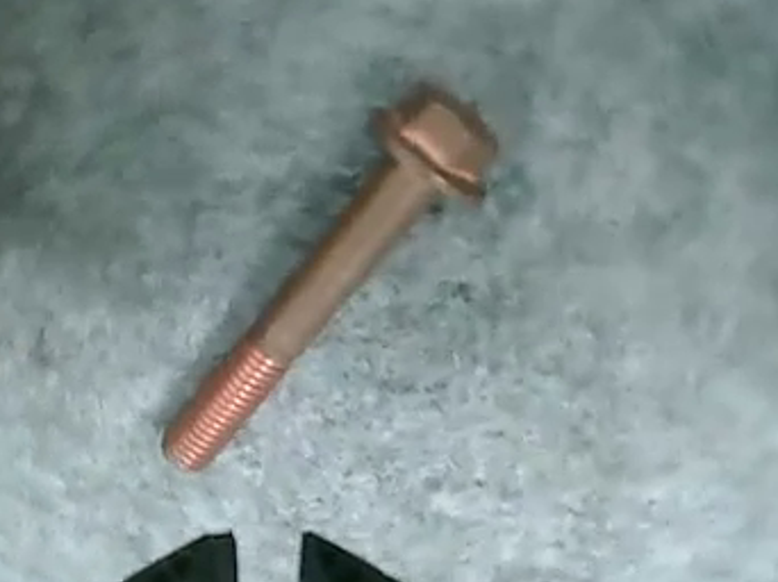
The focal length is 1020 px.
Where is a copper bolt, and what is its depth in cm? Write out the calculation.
Location: (328, 280)
Edge pixels: (200, 382), (476, 111)
Size in pixels = √((476 - 200)² + (382 - 111)²) = 387 px
Actual size ≈ 6.4 cm
Distance = focal length × actual size / size in pixels = 1020 × 6.4 / 387 = 16.9 cm
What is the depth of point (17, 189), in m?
0.168
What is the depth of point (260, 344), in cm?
17.1
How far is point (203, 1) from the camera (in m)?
0.154
